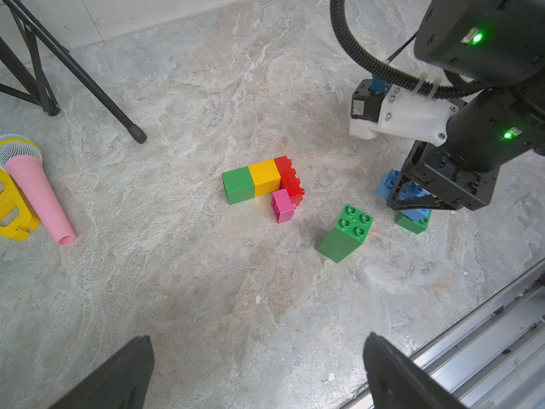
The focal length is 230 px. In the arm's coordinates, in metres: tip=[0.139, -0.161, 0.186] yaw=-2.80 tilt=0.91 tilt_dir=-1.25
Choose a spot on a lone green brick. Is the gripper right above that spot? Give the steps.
Lone green brick: at (414, 224)
Spot straight below the gripper: (255, 335)
Error right in the picture: about 0.201 m
Error up in the picture: about 0.117 m
Picture right, in the arm's axes = (cos(yaw), sin(yaw)) = (cos(-2.80), sin(-2.80)) = (-0.942, -0.335)
Picture up, in the arm's axes = (-sin(yaw), cos(yaw)) = (0.335, -0.942)
Move = error right * picture right + error up * picture up = 0.201 * (-0.942, -0.335) + 0.117 * (0.335, -0.942) = (-0.150, -0.178) m
Goal = tip + move = (0.139, -0.161) + (-0.150, -0.178) = (-0.011, -0.339) m
Length of the move = sqrt((-0.150)^2 + (-0.178)^2) = 0.233 m
Lined up (within 0.02 m)? 0.233 >= 0.02, so no
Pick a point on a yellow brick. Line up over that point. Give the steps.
Yellow brick: at (264, 176)
Spot straight below the gripper: (255, 335)
Error right in the picture: about 0.011 m
Error up in the picture: about 0.178 m
Picture right, in the arm's axes = (cos(yaw), sin(yaw)) = (cos(-2.80), sin(-2.80)) = (-0.942, -0.335)
Picture up, in the arm's axes = (-sin(yaw), cos(yaw)) = (0.335, -0.942)
Move = error right * picture right + error up * picture up = 0.011 * (-0.942, -0.335) + 0.178 * (0.335, -0.942) = (0.049, -0.171) m
Goal = tip + move = (0.139, -0.161) + (0.049, -0.171) = (0.188, -0.332) m
Length of the move = sqrt(0.049^2 + (-0.171)^2) = 0.178 m
Lined up already (within 0.02 m)? 0.178 >= 0.02, so no
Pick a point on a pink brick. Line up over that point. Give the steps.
Pink brick: at (282, 207)
Spot straight below the gripper: (255, 335)
Error right in the picture: about 0.033 m
Error up in the picture: about 0.135 m
Picture right, in the arm's axes = (cos(yaw), sin(yaw)) = (cos(-2.80), sin(-2.80)) = (-0.942, -0.335)
Picture up, in the arm's axes = (-sin(yaw), cos(yaw)) = (0.335, -0.942)
Move = error right * picture right + error up * picture up = 0.033 * (-0.942, -0.335) + 0.135 * (0.335, -0.942) = (0.014, -0.138) m
Goal = tip + move = (0.139, -0.161) + (0.014, -0.138) = (0.153, -0.299) m
Length of the move = sqrt(0.014^2 + (-0.138)^2) = 0.139 m
Lined up already (within 0.02 m)? 0.139 >= 0.02, so no
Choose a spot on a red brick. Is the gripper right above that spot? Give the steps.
Red brick: at (291, 176)
Spot straight below the gripper: (255, 335)
Error right in the picture: about 0.048 m
Error up in the picture: about 0.178 m
Picture right, in the arm's axes = (cos(yaw), sin(yaw)) = (cos(-2.80), sin(-2.80)) = (-0.942, -0.335)
Picture up, in the arm's axes = (-sin(yaw), cos(yaw)) = (0.335, -0.942)
Move = error right * picture right + error up * picture up = 0.048 * (-0.942, -0.335) + 0.178 * (0.335, -0.942) = (0.014, -0.184) m
Goal = tip + move = (0.139, -0.161) + (0.014, -0.184) = (0.153, -0.345) m
Length of the move = sqrt(0.014^2 + (-0.184)^2) = 0.185 m
Lined up (within 0.02 m)? 0.185 >= 0.02, so no
